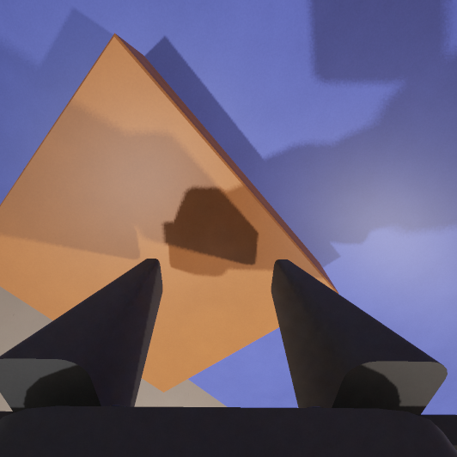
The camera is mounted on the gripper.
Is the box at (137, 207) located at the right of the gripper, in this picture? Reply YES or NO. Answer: NO.
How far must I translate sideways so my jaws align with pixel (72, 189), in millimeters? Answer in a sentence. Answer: To line the gripper up with pixel (72, 189), it needs to move 63mm left.
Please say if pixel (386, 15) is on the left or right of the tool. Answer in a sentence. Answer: To center on pixel (386, 15), the arm must translate right.
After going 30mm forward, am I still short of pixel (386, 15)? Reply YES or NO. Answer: YES.
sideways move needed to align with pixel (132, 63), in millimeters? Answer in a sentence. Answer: Laterally, pixel (132, 63) lies away from the gripper tips by 29mm left.
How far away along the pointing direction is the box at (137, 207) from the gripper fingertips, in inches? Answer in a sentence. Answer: The forward distance from the fingertips along the tool axis to the box at (137, 207) is 0.6in.
